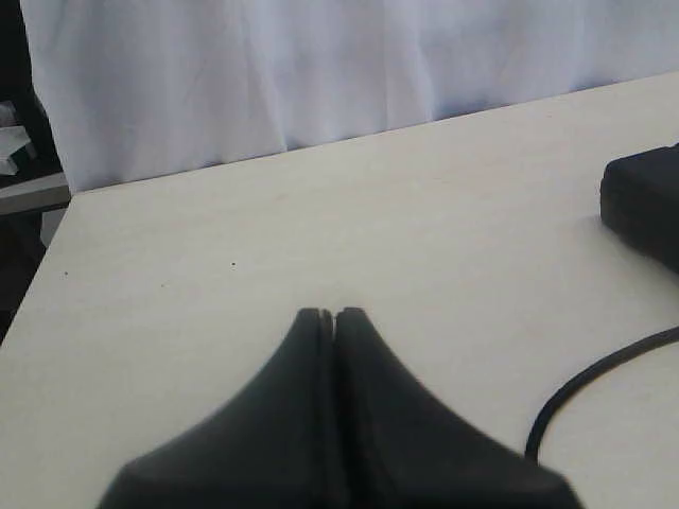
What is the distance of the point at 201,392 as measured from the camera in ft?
1.175

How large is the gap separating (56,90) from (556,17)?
23.80 inches

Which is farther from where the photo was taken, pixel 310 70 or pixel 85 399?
pixel 310 70

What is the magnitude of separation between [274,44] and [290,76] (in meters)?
0.043

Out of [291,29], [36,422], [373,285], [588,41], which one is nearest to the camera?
[36,422]

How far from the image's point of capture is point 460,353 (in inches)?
14.01

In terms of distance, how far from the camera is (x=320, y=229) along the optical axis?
51.3 centimetres

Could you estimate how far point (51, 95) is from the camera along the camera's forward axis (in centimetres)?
58.4

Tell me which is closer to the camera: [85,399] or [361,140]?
[85,399]

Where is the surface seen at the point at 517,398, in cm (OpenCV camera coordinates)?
(11.0, 10.2, 32.1)

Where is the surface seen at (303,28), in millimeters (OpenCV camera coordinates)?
(-39, -236, 612)

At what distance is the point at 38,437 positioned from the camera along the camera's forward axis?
345 mm

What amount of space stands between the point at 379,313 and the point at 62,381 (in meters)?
0.238

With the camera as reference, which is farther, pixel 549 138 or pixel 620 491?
pixel 549 138

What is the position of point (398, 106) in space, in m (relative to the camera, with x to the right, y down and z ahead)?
(0.081, -0.163, 0.687)

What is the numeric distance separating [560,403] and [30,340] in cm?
40.1

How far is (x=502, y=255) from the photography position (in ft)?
1.446

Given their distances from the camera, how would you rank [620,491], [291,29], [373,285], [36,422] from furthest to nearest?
[291,29]
[373,285]
[36,422]
[620,491]

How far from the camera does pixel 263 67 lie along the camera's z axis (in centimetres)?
61.5

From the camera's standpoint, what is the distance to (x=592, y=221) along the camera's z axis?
1.521 feet

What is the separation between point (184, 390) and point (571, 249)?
322 mm

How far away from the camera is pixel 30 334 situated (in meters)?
0.438

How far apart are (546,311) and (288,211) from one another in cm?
27.8
